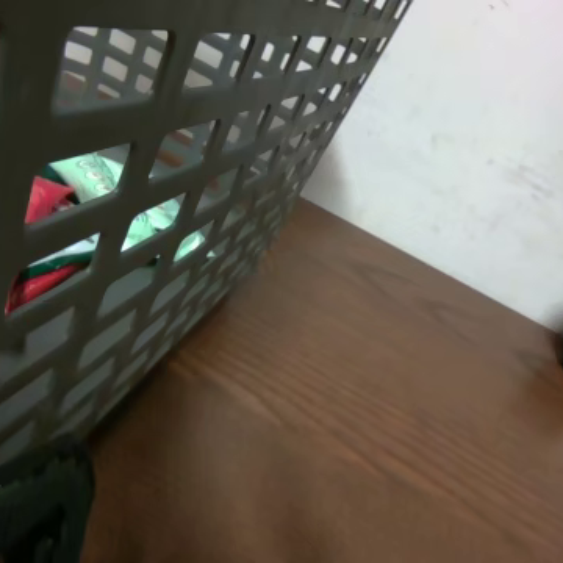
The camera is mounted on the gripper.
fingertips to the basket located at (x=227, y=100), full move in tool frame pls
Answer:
left 1.1 inches / up 2.2 inches / forward 2.8 inches
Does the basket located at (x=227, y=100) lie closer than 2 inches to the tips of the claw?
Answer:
no
